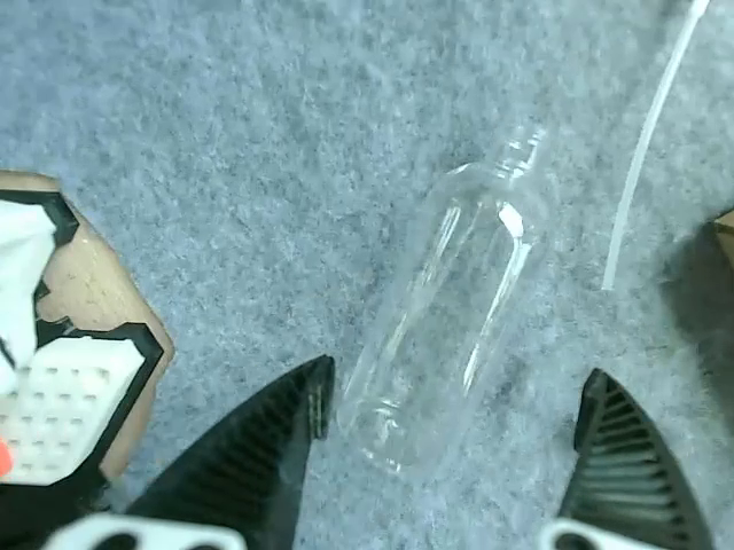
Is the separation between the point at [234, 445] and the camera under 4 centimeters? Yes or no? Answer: no
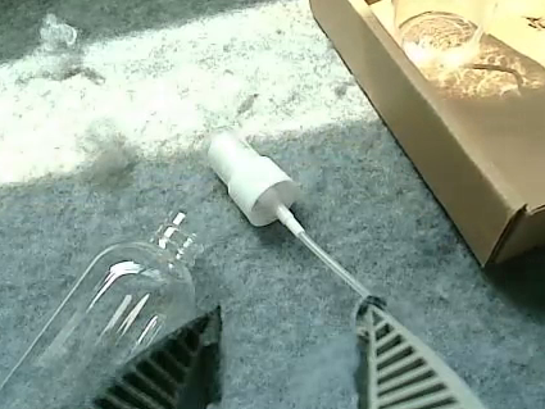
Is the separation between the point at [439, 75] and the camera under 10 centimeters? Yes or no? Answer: no
